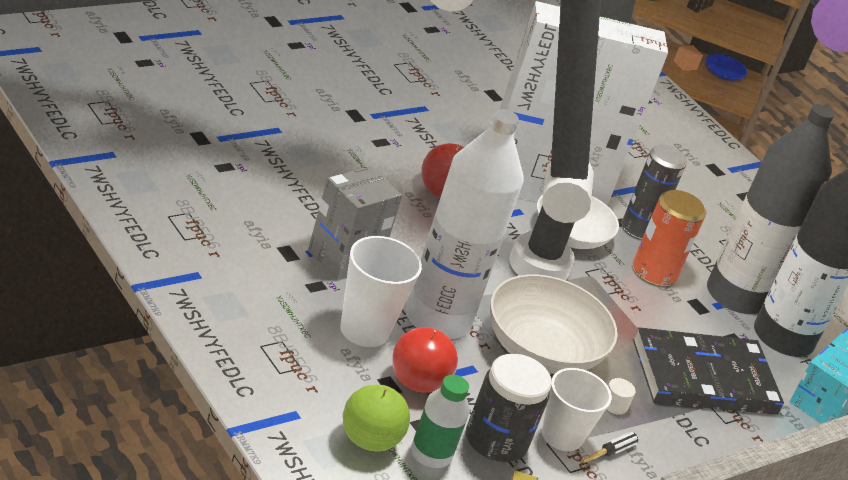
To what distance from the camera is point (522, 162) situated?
2325mm

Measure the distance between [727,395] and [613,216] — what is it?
1.132ft

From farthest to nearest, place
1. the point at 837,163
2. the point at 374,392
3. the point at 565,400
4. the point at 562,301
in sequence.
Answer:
the point at 837,163 > the point at 562,301 > the point at 565,400 > the point at 374,392

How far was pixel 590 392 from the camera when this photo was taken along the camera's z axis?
1.979 meters

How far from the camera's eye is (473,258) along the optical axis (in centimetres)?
200.1

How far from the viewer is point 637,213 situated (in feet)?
7.660

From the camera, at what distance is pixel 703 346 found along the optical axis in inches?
85.13

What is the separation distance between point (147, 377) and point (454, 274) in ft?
3.535

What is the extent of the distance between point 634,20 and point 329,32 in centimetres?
201.8

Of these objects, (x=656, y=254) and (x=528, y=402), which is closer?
(x=528, y=402)

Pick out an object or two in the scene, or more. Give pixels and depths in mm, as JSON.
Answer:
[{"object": "bottle", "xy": [468, 230], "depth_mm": 1976}, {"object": "box", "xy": [352, 216], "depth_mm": 2057}]

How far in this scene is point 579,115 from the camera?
2070 mm

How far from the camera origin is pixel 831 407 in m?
2.115

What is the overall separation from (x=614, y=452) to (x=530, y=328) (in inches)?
8.87

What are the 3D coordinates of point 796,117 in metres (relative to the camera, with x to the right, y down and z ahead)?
(0.955, -0.314, 4.265)

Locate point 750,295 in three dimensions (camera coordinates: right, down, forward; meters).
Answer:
(0.444, 0.075, 2.261)

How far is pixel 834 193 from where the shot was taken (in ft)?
6.905

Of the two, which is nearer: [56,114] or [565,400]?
[565,400]
